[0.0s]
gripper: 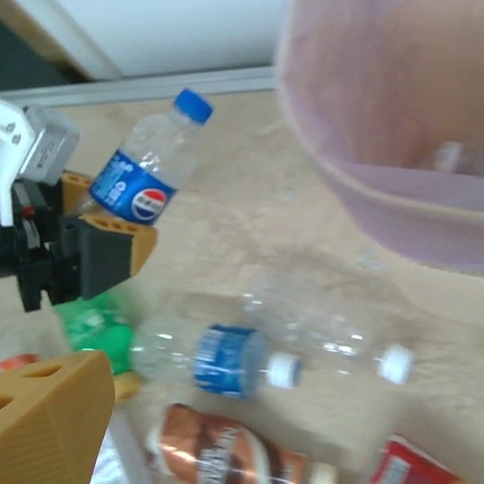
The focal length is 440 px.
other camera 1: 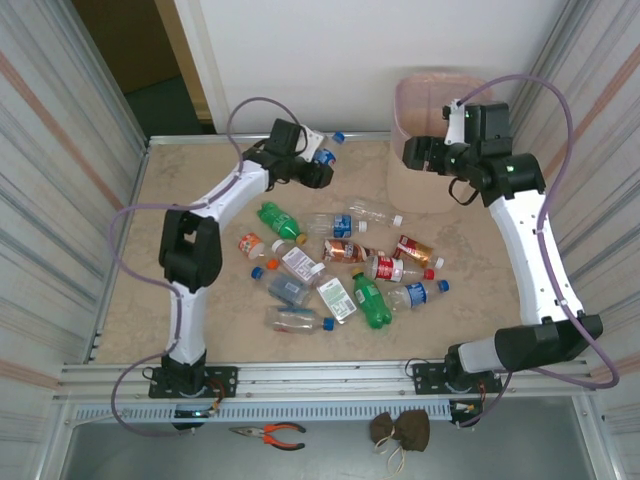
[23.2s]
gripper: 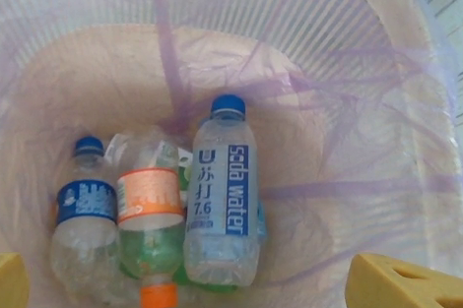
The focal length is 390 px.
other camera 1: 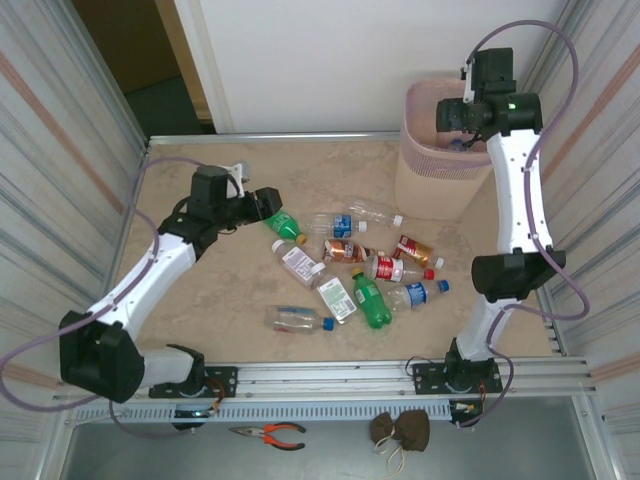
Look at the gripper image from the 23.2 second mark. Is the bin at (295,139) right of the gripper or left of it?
right
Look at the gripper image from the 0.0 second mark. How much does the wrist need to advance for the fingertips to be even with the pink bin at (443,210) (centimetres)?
roughly 5.6cm
